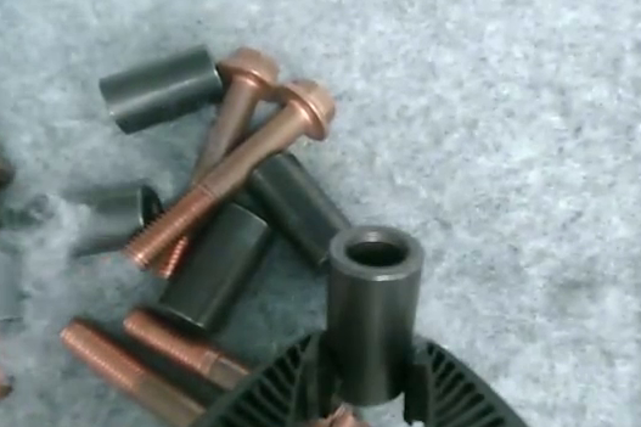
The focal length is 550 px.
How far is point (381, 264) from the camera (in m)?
0.117
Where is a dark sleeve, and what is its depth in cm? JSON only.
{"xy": [374, 302], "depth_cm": 10.5}
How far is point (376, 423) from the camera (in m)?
0.150
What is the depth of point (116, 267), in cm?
15.9
